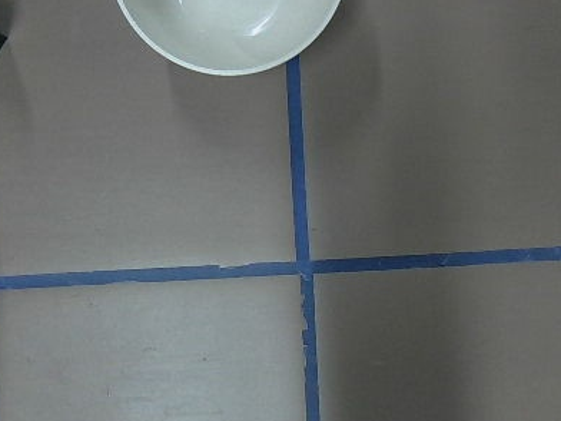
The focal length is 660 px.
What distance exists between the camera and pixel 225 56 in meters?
0.457

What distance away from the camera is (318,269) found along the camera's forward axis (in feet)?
1.606

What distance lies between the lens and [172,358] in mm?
494

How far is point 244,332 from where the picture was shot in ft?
1.615

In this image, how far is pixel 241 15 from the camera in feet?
1.568

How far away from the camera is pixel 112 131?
19.39 inches

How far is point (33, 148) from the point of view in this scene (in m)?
0.494

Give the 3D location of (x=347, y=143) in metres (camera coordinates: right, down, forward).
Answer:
(0.049, -0.049, 0.487)

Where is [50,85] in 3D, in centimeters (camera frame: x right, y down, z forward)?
(-16.7, -9.1, 49.3)

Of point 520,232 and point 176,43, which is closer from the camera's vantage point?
point 176,43

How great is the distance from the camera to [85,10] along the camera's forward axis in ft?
1.614

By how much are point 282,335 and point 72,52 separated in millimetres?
258

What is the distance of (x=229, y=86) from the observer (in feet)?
1.606

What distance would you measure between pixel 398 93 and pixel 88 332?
0.949 ft

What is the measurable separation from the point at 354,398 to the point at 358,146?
0.615 ft

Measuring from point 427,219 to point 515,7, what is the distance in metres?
0.167

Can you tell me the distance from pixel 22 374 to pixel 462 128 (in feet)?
1.225

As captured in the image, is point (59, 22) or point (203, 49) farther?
point (59, 22)

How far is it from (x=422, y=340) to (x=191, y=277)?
7.02 inches

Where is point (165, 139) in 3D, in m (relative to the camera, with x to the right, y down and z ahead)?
(-0.084, -0.052, 0.492)

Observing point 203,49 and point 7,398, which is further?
point 7,398
